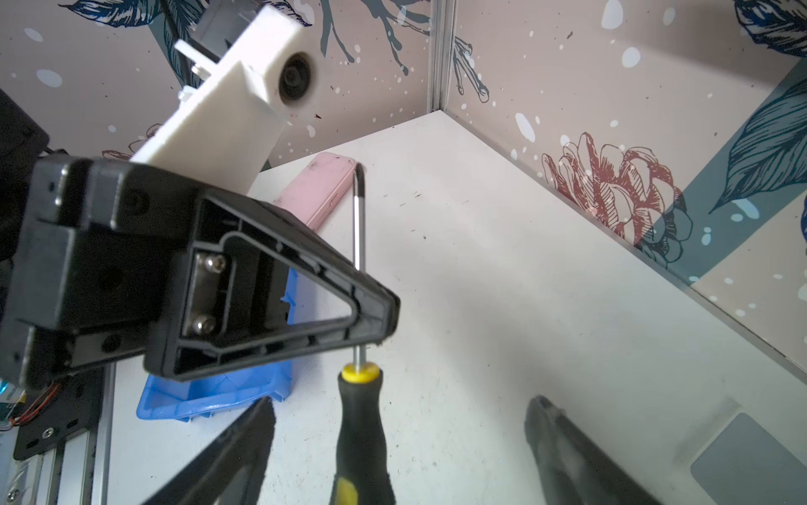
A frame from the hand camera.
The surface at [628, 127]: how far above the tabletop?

The surface at [628, 127] is 12.3 cm above the tabletop.

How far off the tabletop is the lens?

The lens's height over the tabletop is 35.5 cm.

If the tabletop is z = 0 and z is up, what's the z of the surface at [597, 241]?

Measured up from the tabletop, the surface at [597, 241] is at 0.0 cm.

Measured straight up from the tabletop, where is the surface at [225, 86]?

Relative to the tabletop, the height of the surface at [225, 86] is 30.9 cm.

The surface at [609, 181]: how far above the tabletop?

Measured up from the tabletop, the surface at [609, 181] is at 4.4 cm.

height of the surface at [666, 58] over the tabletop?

Relative to the tabletop, the height of the surface at [666, 58] is 20.9 cm.

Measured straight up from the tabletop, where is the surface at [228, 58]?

The surface at [228, 58] is 31.6 cm above the tabletop.

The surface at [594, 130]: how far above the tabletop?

The surface at [594, 130] is 9.8 cm above the tabletop.

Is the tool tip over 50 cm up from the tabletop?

no

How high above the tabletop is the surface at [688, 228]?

The surface at [688, 228] is 4.6 cm above the tabletop.

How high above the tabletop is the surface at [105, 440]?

Relative to the tabletop, the height of the surface at [105, 440] is 0.0 cm.

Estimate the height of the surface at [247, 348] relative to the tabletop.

Measured up from the tabletop, the surface at [247, 348] is at 25.3 cm.

